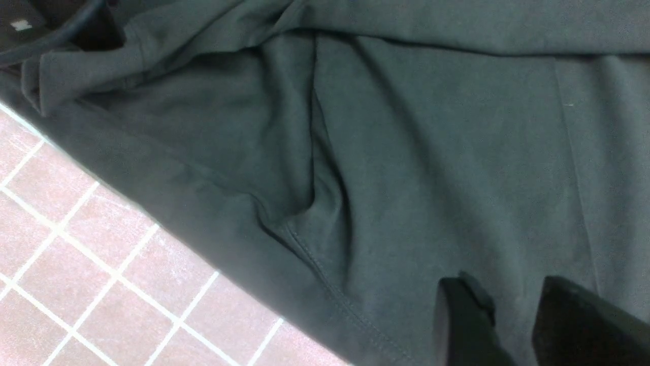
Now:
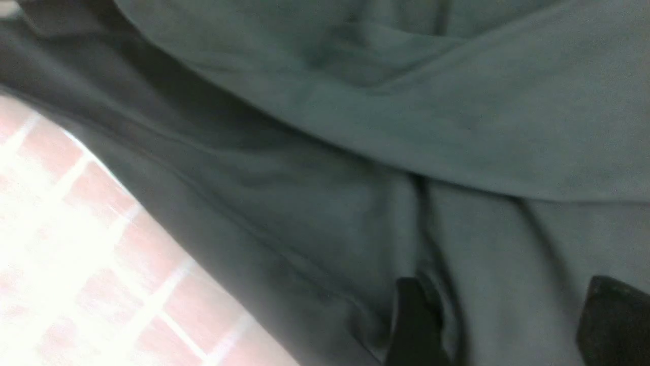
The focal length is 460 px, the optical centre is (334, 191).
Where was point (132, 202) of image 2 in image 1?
[37, 135]
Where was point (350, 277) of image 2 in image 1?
[251, 179]
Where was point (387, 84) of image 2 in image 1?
[274, 21]
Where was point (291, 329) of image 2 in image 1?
[199, 227]
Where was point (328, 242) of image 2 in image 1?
[229, 151]
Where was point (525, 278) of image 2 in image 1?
[396, 164]
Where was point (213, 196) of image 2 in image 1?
[119, 121]
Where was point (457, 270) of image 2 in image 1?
[341, 162]
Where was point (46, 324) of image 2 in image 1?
out of view
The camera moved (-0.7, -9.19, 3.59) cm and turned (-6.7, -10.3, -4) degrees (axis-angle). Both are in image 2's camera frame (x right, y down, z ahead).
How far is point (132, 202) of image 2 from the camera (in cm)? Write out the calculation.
In image 1: (37, 135)
Lens distortion: small
Corrected for the turn = (37, 135) rotated by (6.7, 10.3, 4) degrees = (144, 70)
Shift in y = 70 − 202 = -132 px
Pixels from centre = 70 − 191 = -121 px
Depth = (focal length × move down − pixels from centre × move ahead) ÷ shift = (460 × (-9.19) − (-121) × 3.59) ÷ (-132) = (-4227.4 − (-434.39)) ÷ (-132) = -3793.01 ÷ (-132) = 28.7 cm
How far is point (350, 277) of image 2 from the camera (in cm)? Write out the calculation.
In image 1: (251, 179)
Lens distortion: small
Corrected for the turn = (251, 179) rotated by (6.7, 10.3, 4) degrees = (337, 122)
Shift in y = 122 − 277 = -155 px
Pixels from centre = 122 − 191 = -69 px
Depth = (focal length × move down − pixels from centre × move ahead) ÷ shift = (460 × (-9.19) − (-69) × 3.59) ÷ (-155) = (-4227.4 − (-247.71)) ÷ (-155) = -3979.69 ÷ (-155) = 25.7 cm
